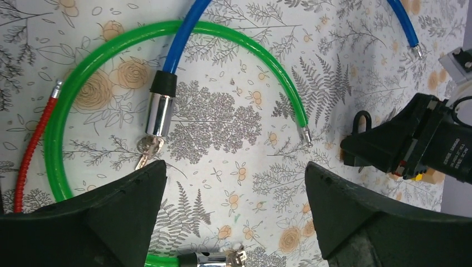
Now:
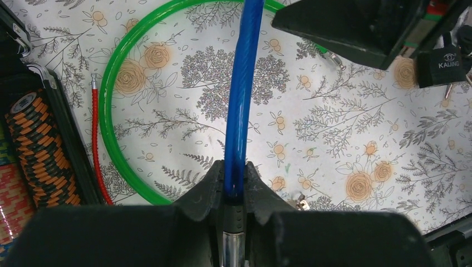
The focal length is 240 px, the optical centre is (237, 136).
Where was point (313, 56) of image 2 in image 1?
[285, 117]
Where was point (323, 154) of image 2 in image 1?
[269, 208]
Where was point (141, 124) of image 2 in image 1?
[90, 150]
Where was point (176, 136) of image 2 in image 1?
[131, 170]
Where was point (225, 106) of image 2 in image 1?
[194, 147]
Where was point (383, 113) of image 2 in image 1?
hidden
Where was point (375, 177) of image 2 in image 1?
[304, 232]
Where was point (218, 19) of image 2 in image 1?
[211, 55]
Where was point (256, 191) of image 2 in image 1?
on the gripper
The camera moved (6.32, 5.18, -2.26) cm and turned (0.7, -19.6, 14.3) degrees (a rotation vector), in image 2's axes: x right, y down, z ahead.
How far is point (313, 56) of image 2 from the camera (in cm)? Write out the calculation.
Same point in image 1: (285, 117)
Lens distortion: small
With the camera's turn undone = (285, 117) rotated by (-0.7, 19.6, -14.3) degrees = (372, 94)
Disparity in x = 372 - 313 = 59 px
Pixels from centre = 372 - 237 = 135 px
Depth = (focal length × move right - pixels from centre × move ahead) / disparity = (240 × 6.32 - 135 × (-2.26)) / 59 = (1516.8 - (-305.1)) / 59 = 1821.9 / 59 = 30.9 cm
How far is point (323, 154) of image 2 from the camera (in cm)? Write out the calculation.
Same point in image 1: (269, 208)
Lens distortion: small
With the camera's turn undone = (269, 208) rotated by (-0.7, 19.6, -14.3) degrees = (380, 198)
Disparity in x = 380 - 323 = 57 px
Pixels from centre = 380 - 237 = 143 px
Depth = (focal length × move right - pixels from centre × move ahead) / disparity = (240 × 6.32 - 143 × (-2.26)) / 57 = (1516.8 - (-323.18)) / 57 = 1839.98 / 57 = 32.3 cm
